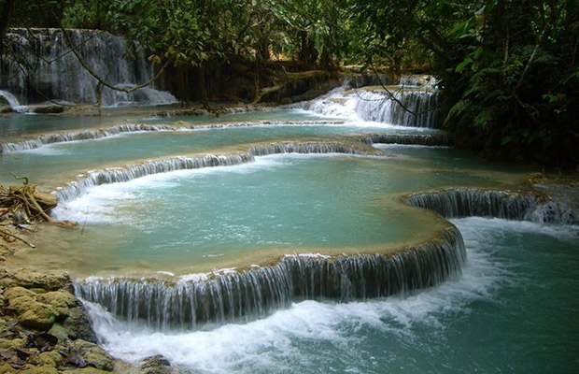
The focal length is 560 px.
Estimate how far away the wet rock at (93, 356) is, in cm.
460.5
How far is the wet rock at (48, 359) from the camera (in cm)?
414.5
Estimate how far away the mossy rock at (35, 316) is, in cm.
467.6
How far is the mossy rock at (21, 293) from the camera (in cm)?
494.5
